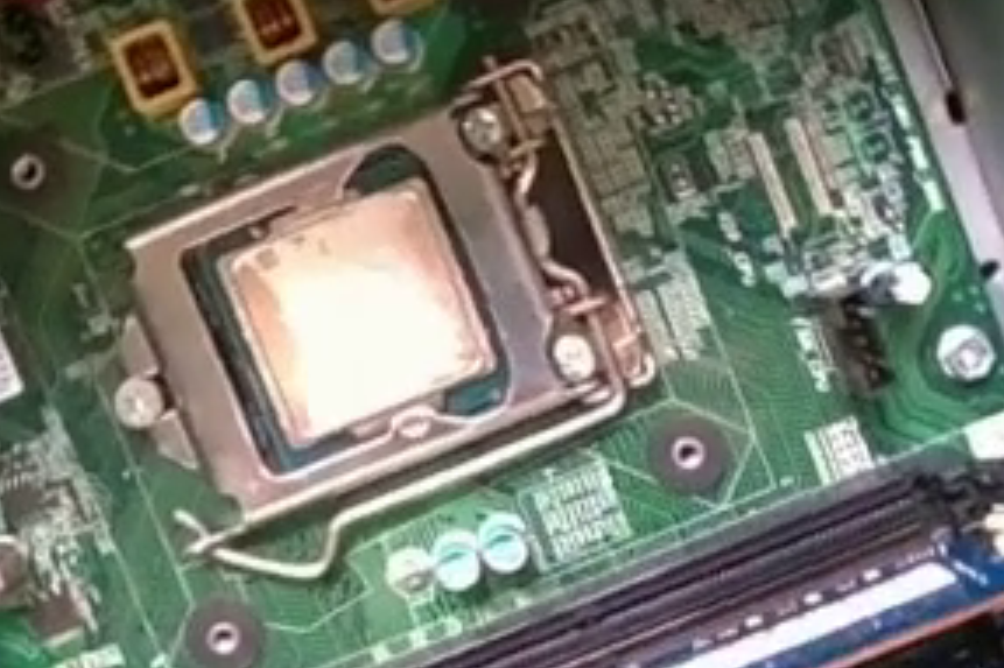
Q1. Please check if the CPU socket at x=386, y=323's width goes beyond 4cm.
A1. yes

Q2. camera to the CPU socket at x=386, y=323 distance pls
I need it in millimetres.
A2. 201mm

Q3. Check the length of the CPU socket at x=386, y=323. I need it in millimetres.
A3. 73mm

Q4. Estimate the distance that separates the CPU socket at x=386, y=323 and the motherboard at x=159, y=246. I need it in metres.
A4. 0.035m

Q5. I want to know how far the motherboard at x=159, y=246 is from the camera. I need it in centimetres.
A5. 20.1cm

